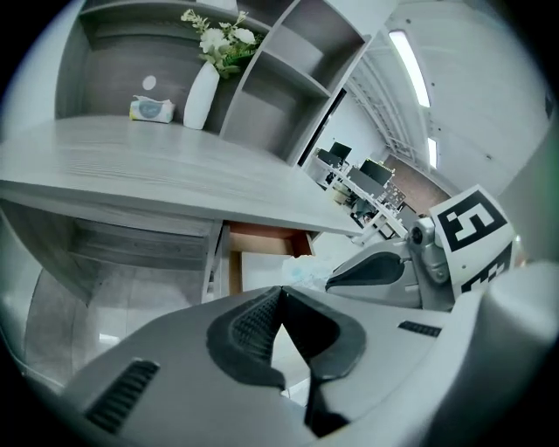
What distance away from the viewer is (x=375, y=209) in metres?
2.191

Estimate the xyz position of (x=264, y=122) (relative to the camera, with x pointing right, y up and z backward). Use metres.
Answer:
(-0.057, 0.375, -0.411)

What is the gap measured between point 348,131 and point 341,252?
11.071ft

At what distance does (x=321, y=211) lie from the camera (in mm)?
237

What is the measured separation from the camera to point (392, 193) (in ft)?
5.747

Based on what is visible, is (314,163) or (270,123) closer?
(270,123)

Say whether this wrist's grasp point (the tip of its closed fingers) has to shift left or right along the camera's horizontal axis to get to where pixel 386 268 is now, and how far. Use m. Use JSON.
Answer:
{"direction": "right", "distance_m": 0.122}

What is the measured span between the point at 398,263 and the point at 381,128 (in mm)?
4910

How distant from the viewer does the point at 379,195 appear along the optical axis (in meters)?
1.800

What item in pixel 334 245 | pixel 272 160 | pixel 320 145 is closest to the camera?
pixel 272 160

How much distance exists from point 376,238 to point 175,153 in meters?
4.152

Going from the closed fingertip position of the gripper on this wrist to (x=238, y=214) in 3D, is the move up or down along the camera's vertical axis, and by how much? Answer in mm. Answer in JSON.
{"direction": "up", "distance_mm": 64}

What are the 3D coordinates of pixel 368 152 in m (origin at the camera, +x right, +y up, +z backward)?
(2.891, 2.384, -3.533)

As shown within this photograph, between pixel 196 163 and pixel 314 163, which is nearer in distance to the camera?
pixel 196 163

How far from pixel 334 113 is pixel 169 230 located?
393.0cm

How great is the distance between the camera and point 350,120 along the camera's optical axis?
275.0 cm

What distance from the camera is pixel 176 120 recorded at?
11.57 inches

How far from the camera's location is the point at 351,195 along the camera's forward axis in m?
2.774

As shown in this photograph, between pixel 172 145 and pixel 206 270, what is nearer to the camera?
pixel 172 145

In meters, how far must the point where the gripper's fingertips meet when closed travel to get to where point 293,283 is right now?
0.028

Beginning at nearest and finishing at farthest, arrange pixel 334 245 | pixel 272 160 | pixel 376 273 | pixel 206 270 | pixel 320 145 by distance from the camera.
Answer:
pixel 376 273
pixel 206 270
pixel 272 160
pixel 334 245
pixel 320 145

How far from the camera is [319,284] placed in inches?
5.81

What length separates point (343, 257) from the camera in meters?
1.688

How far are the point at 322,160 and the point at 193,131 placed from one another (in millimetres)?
3187

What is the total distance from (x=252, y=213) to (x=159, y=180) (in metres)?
0.101

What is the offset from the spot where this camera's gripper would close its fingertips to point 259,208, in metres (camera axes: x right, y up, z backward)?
(-0.030, 0.072, -0.037)

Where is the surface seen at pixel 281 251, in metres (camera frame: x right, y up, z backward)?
(0.005, -0.062, -0.308)
